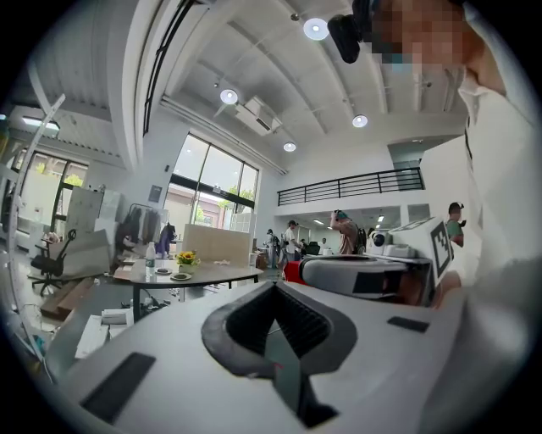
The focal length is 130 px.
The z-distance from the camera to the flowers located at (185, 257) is 2.8 ft.
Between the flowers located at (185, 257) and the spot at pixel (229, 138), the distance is 15.7 ft.
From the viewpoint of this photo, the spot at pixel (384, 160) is 11.3 ft away.
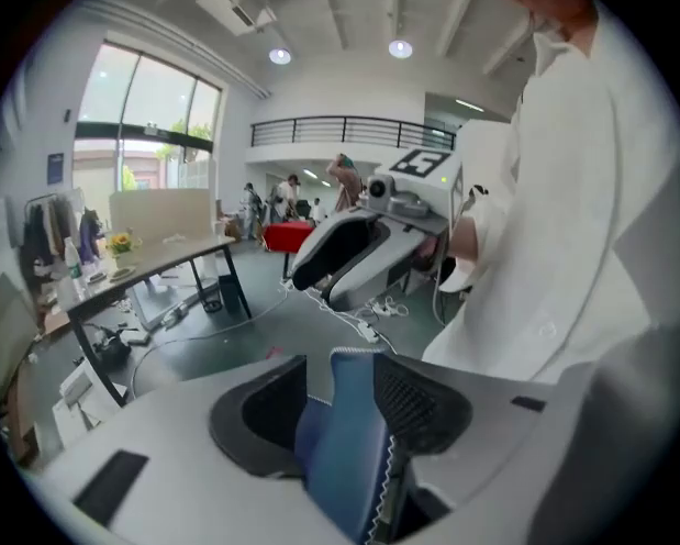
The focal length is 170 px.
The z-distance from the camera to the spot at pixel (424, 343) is 4.4 ft.
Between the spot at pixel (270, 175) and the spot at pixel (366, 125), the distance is 12.7 ft.
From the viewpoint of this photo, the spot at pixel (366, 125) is 11.5 ft away.
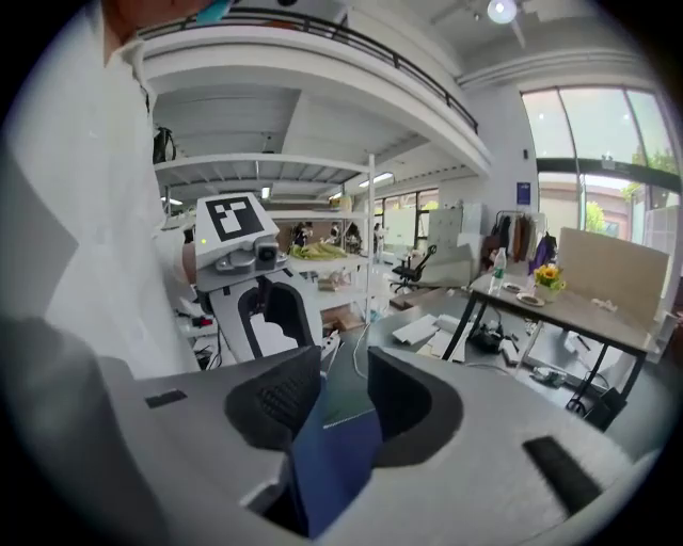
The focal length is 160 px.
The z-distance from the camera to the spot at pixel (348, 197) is 4.7 ft.
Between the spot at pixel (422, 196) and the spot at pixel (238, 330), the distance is 17.5 ft.
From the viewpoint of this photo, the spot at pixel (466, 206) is 9.4 ft away.
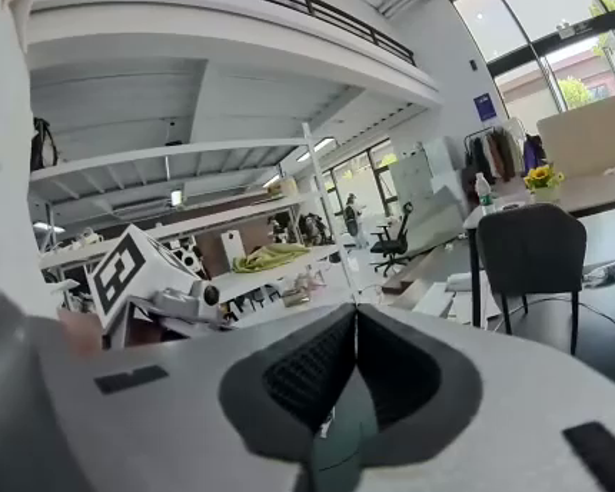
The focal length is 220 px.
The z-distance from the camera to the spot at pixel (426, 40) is 8.3 ft.
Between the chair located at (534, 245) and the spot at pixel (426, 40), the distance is 15.2 ft.
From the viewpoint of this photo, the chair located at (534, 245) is 1.7 ft away.
